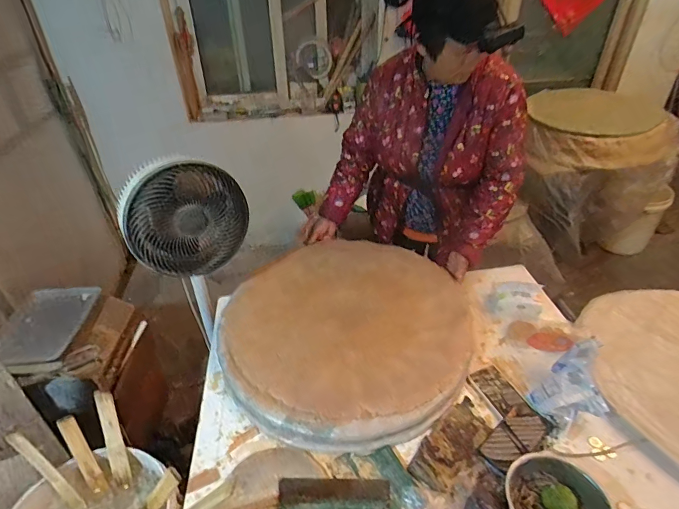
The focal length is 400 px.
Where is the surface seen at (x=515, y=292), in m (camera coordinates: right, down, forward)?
(0.473, 0.102, 1.084)

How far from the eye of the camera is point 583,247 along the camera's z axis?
84.77 inches

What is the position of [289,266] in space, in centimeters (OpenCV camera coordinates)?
(-15.3, 3.8, 122.9)

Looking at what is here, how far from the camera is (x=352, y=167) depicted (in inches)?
50.36

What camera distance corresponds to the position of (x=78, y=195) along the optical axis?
6.109ft

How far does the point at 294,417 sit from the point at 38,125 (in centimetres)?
166.4

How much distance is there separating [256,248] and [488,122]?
1.727m

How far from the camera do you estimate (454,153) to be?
3.688 feet

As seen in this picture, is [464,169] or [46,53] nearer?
[464,169]

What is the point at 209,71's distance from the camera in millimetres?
2057

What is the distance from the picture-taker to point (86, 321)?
125.9 centimetres

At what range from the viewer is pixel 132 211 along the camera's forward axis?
87.5cm

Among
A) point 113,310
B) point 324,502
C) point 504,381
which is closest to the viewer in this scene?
point 324,502

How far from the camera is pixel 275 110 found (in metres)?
2.210

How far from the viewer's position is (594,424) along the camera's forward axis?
837 millimetres

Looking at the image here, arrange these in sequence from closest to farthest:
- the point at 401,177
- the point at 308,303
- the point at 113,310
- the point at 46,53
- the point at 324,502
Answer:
the point at 324,502 < the point at 308,303 < the point at 401,177 < the point at 113,310 < the point at 46,53

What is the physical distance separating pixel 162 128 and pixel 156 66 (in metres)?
0.294

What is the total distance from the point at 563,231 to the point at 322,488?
1811mm

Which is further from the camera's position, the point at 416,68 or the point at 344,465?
the point at 416,68

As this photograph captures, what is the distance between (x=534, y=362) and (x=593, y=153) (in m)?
1.414

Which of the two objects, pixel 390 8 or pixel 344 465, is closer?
pixel 344 465

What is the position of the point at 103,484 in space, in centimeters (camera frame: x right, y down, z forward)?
(-46.5, 45.2, 79.4)

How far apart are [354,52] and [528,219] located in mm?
1255
